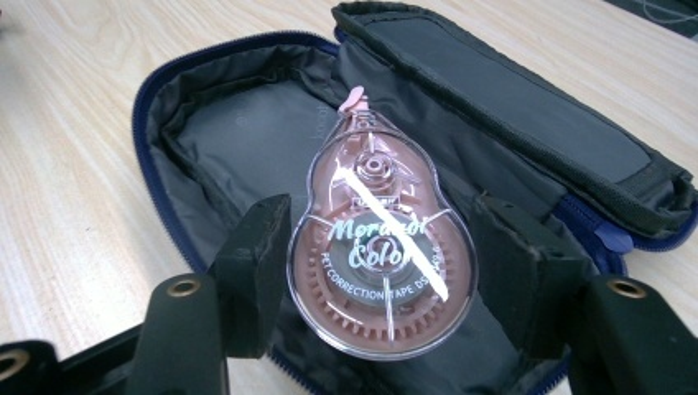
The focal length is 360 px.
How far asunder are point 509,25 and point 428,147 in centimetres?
17.5

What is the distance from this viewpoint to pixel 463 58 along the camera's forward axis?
0.221m

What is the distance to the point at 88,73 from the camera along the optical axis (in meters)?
0.245

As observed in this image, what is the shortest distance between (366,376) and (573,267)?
4.05 inches

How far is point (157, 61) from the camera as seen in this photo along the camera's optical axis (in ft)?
0.831

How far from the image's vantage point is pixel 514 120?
0.166 m

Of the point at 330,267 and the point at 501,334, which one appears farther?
the point at 501,334

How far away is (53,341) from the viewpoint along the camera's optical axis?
0.495 ft

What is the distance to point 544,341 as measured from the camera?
0.072 m

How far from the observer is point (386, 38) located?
210mm

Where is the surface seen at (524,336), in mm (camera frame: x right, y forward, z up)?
(36, 73, -29)

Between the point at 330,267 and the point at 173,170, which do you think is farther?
the point at 173,170

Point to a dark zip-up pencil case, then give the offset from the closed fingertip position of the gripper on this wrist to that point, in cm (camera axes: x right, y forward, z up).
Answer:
[247, 140], offset (-6.5, 8.9, 3.8)

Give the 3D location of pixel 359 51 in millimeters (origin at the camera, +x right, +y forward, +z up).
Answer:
(7, 218, 89)

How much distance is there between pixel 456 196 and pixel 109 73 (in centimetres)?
24.5

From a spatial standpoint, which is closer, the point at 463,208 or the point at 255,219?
the point at 255,219

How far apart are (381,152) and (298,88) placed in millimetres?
143

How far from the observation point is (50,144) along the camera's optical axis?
21.0 centimetres

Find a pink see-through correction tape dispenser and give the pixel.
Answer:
(379, 250)
